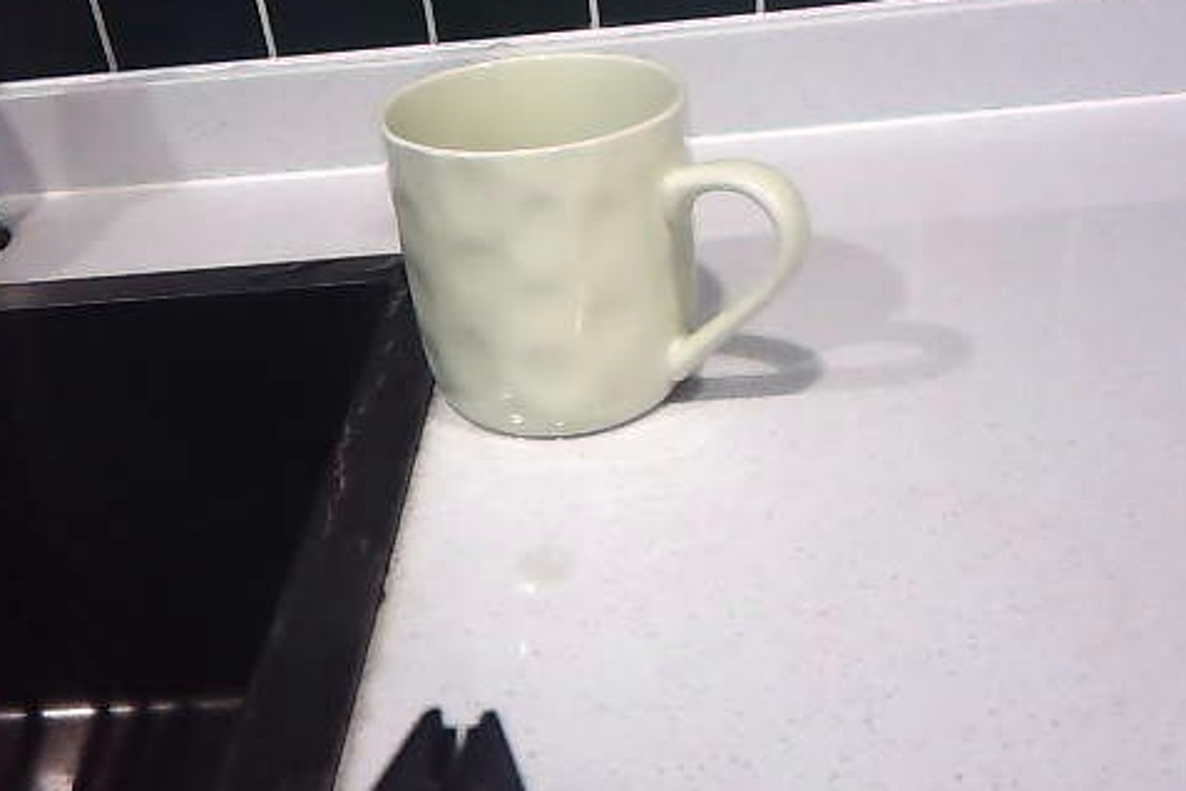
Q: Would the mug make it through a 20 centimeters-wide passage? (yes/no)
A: yes
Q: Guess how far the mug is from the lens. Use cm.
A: Around 29.7 centimeters.
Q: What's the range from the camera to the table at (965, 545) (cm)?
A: It's 27.5 centimeters away.
